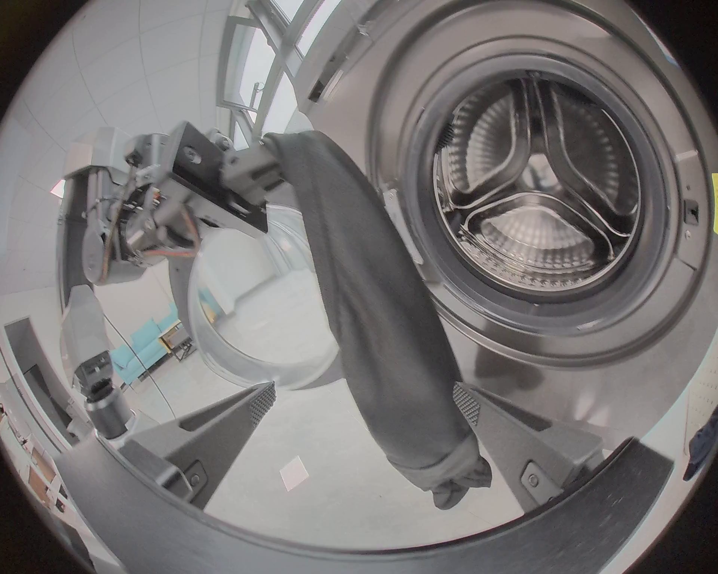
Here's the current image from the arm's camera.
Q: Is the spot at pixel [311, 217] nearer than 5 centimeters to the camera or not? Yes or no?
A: no
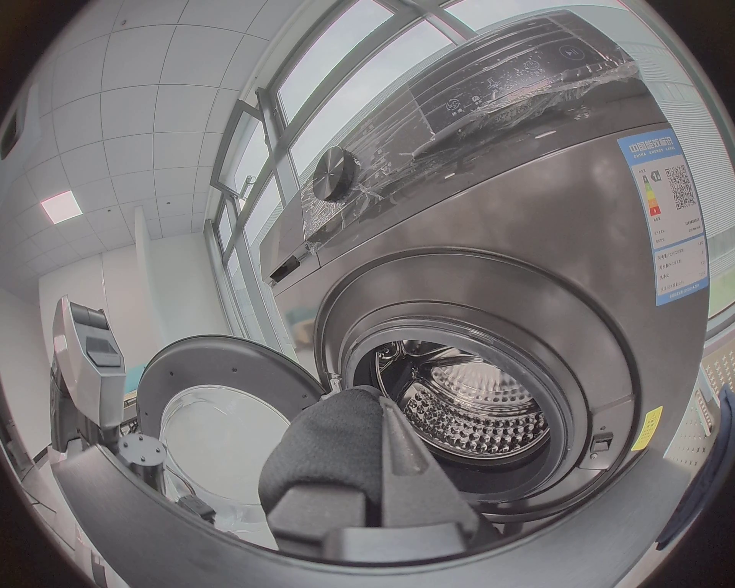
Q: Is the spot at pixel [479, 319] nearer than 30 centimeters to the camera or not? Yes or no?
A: yes
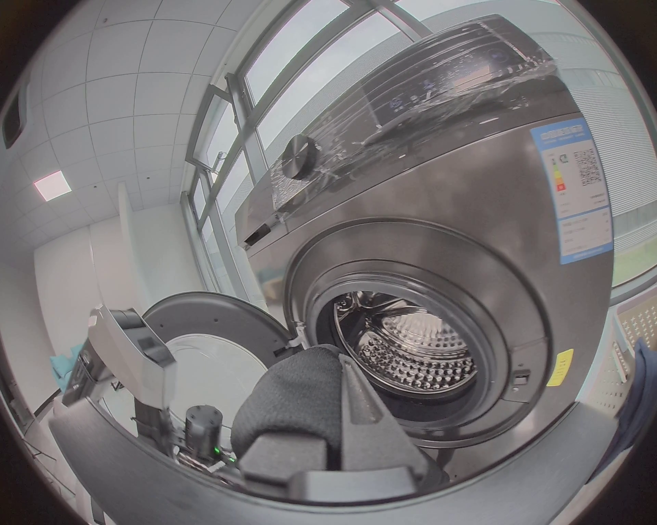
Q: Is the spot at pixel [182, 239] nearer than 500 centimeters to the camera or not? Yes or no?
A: yes
